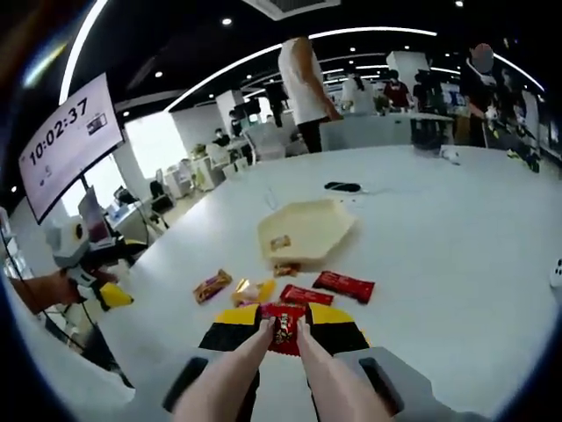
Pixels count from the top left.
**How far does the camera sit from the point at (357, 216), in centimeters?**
Depth: 41.3 centimeters.

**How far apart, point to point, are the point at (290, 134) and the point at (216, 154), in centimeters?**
Roughly 185.0 centimeters in a straight line.

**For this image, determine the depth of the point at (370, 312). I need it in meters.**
0.217 meters.

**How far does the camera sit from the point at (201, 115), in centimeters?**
It's 537.7 centimeters away.

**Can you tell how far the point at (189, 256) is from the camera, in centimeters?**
Maybe 46.8 centimeters.

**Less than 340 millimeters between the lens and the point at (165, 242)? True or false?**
false

